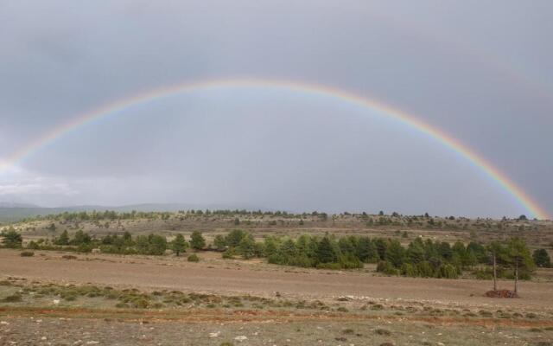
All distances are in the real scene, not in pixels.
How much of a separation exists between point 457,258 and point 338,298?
47.8 meters

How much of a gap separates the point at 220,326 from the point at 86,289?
1863cm

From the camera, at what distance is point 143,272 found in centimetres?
5672

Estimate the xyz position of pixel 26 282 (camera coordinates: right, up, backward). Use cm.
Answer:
(-2430, -1062, -4034)

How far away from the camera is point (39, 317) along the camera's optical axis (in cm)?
2302

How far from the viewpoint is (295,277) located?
59812 mm

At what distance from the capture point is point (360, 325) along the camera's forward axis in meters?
24.7

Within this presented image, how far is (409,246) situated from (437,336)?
198ft

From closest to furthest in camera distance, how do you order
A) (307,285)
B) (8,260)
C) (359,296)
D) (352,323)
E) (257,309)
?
1. (352,323)
2. (257,309)
3. (359,296)
4. (307,285)
5. (8,260)

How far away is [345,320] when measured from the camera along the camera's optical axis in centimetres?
2695

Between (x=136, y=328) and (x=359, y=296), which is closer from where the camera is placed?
(x=136, y=328)

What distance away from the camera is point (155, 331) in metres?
20.5

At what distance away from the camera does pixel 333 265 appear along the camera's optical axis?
246 feet

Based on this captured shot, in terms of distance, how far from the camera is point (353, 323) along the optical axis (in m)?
25.6

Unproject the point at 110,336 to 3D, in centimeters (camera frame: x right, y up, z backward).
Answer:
(-763, -748, -1906)

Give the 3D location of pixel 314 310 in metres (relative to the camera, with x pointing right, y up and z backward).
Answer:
(2.85, -10.39, -31.52)

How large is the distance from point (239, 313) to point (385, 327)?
981cm

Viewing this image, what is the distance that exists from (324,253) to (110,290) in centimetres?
4867

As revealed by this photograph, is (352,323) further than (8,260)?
No

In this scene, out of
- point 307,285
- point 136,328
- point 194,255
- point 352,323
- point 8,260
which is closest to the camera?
point 136,328

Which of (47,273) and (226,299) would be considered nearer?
(226,299)

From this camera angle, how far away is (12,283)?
38.1 meters

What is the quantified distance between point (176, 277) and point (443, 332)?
37995 millimetres
